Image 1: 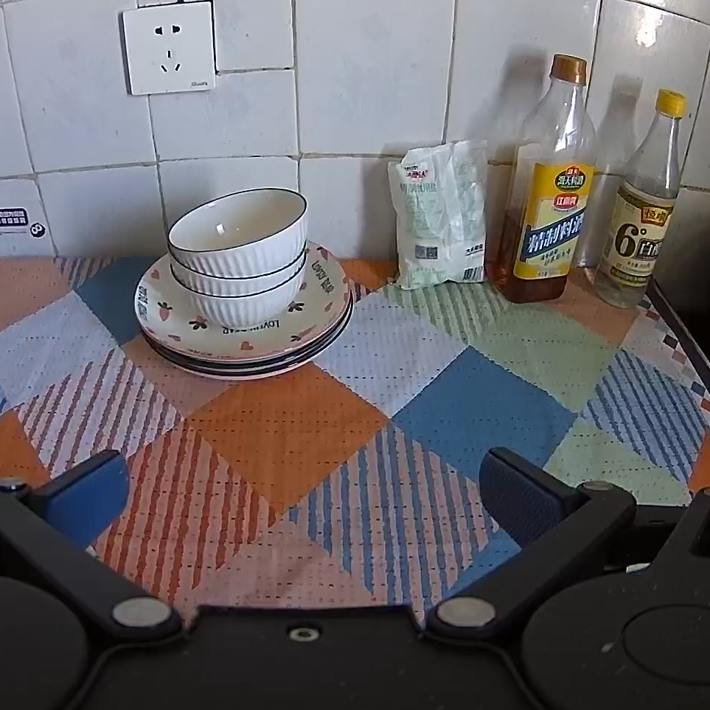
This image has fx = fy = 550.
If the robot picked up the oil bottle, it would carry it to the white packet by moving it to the left in the frame.
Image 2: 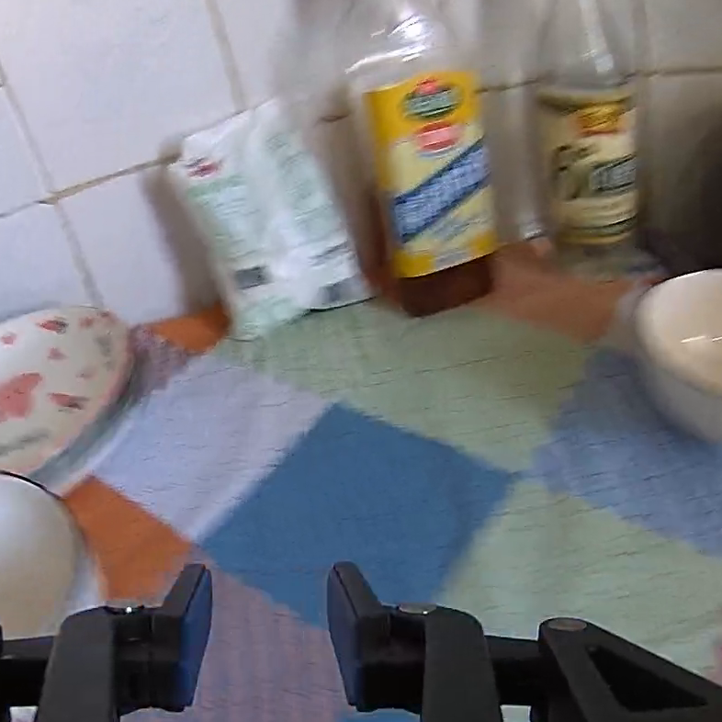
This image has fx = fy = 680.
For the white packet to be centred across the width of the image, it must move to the right.
